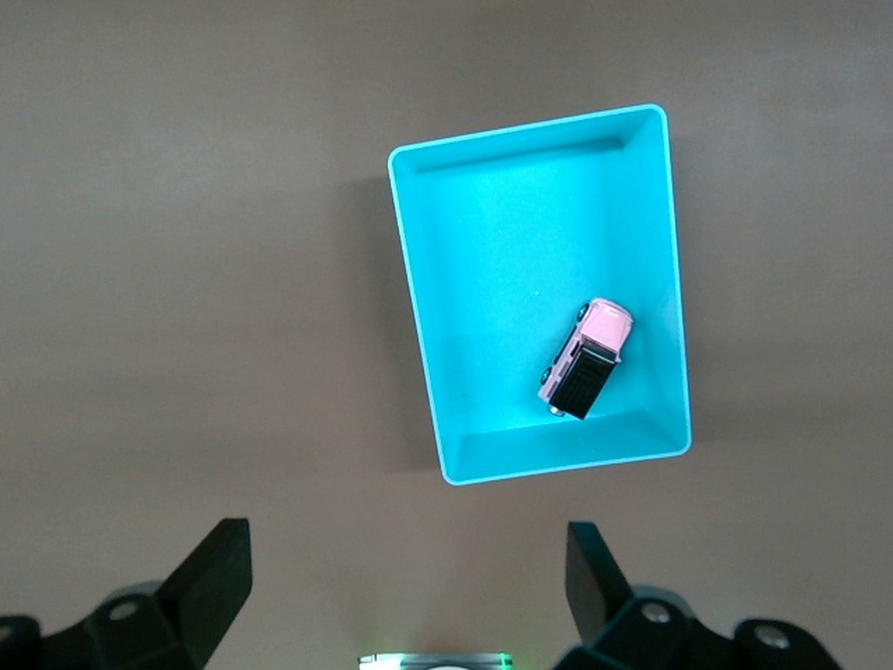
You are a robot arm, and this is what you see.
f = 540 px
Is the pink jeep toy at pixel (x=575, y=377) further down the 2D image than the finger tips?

No

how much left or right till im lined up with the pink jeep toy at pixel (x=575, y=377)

Right by 14.4 centimeters

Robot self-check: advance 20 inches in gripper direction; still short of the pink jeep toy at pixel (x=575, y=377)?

No

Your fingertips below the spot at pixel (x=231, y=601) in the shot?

No

